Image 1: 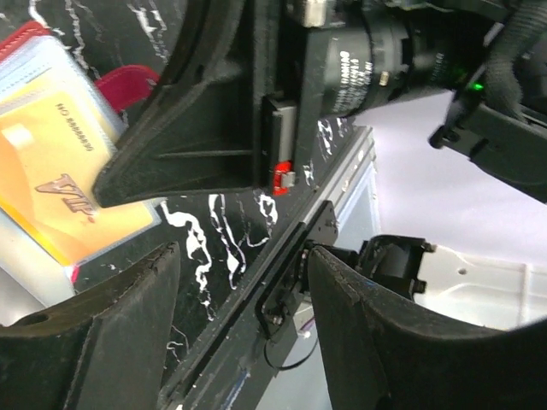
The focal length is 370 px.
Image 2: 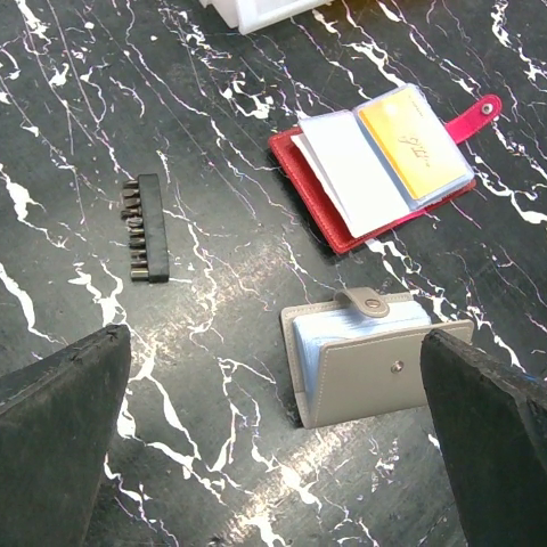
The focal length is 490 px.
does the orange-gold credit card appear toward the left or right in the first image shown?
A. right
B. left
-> B
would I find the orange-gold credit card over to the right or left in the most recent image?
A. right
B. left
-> A
